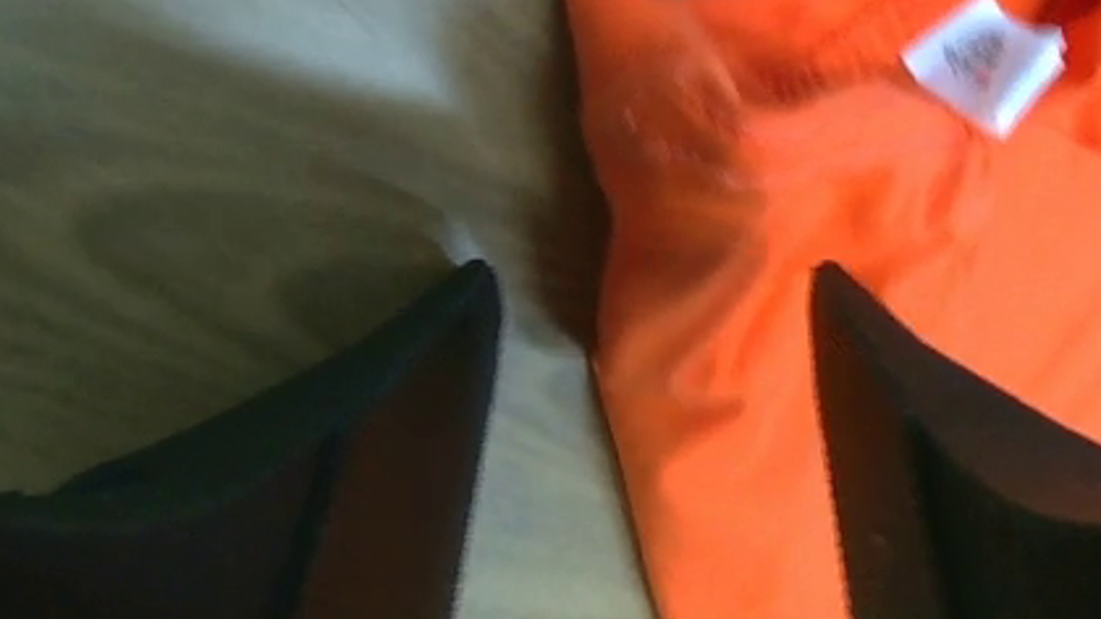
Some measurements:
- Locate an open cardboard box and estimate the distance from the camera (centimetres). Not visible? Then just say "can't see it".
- can't see it
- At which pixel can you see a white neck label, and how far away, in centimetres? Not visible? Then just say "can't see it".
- column 984, row 59, 20.7cm
